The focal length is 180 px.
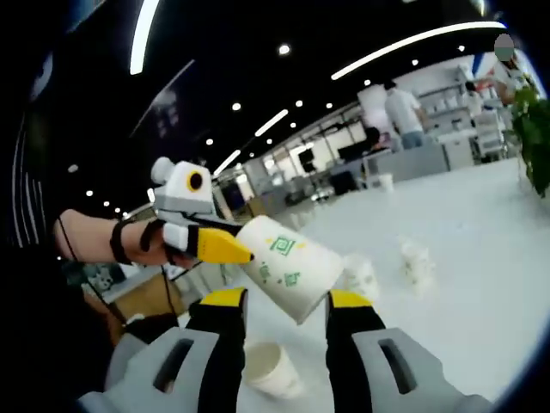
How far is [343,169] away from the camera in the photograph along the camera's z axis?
14.592 feet

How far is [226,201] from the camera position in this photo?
5849 mm

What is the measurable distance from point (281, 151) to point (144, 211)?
513.0 cm

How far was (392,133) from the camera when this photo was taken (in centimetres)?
255.5

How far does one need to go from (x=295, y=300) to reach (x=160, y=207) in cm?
18.3

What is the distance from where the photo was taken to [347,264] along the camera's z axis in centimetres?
32.1

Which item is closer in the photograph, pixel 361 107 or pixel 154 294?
pixel 154 294

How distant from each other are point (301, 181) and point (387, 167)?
4.617 meters

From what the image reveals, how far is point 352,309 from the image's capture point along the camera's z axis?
79 millimetres

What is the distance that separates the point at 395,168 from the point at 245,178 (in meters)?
5.408

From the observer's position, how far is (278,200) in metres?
5.516

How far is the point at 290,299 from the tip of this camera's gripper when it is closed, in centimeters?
1.4

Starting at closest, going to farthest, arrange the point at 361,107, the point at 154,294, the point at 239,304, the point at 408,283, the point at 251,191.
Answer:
the point at 239,304 < the point at 408,283 < the point at 154,294 < the point at 361,107 < the point at 251,191

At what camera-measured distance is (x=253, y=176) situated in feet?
19.796

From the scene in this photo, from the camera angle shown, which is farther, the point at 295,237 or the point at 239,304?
the point at 295,237

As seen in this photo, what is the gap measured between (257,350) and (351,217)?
0.691 meters

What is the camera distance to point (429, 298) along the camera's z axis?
21.1 centimetres

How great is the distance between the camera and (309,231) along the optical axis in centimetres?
83.6

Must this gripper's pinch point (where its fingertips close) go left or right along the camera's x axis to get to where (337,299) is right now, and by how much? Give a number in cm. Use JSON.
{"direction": "right", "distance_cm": 1.8}

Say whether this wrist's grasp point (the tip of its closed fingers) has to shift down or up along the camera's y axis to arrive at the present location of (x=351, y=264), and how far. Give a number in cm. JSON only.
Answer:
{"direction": "down", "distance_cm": 4.7}

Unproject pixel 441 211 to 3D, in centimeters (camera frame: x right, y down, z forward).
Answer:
(50.1, 0.5, 42.5)

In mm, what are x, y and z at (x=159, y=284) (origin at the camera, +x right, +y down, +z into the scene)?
(-1223, 730, 1369)

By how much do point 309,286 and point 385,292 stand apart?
0.274m

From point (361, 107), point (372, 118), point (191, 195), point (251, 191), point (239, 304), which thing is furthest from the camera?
point (251, 191)

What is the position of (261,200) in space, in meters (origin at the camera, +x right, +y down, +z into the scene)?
(-0.679, -0.262, 5.406)

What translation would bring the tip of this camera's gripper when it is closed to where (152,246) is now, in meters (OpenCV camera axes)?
(-0.161, -0.014, 0.037)
